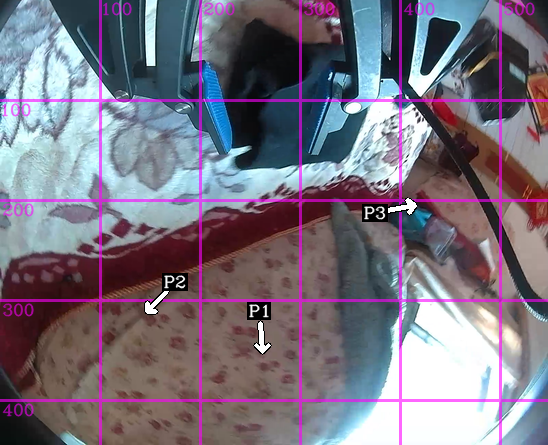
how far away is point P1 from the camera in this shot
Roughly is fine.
333mm
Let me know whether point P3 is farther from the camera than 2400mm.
no
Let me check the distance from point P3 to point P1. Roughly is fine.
1136mm
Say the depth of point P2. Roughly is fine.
256mm
